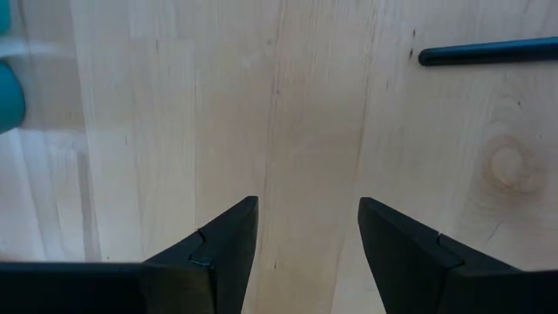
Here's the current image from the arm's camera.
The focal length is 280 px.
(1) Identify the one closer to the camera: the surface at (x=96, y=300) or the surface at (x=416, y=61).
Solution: The surface at (x=96, y=300).
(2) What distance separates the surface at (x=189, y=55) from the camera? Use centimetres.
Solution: Approximately 15.4 cm.
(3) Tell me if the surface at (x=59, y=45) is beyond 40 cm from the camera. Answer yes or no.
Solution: No.
